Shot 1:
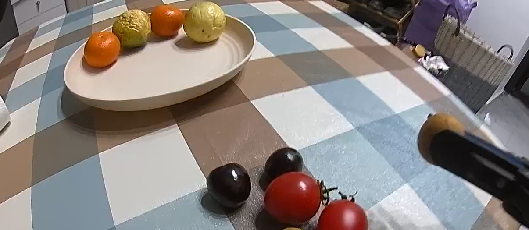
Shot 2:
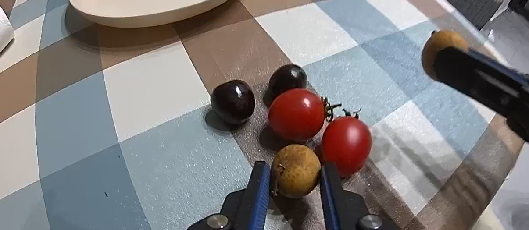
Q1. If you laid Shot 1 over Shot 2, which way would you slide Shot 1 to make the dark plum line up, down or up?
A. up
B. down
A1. A

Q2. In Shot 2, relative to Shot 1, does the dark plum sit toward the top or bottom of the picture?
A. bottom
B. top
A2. B

